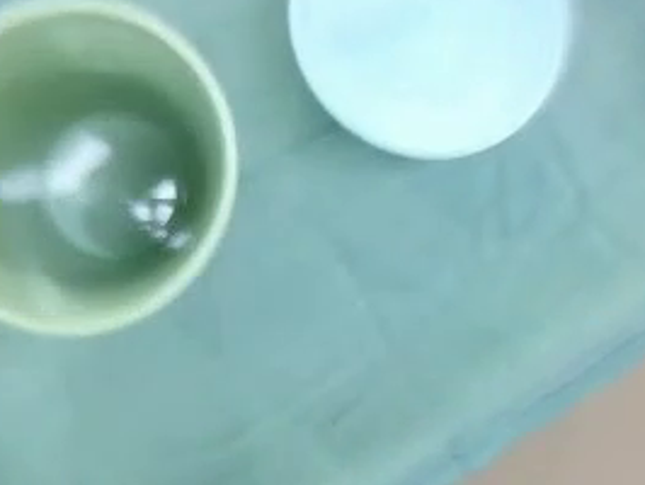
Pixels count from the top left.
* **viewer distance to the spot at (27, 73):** 26.5 cm.
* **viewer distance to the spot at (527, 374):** 40.0 cm.
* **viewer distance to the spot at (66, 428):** 36.7 cm.
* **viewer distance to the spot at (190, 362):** 37.9 cm.
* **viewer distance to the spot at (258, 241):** 38.3 cm.
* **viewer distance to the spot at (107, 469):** 37.1 cm.
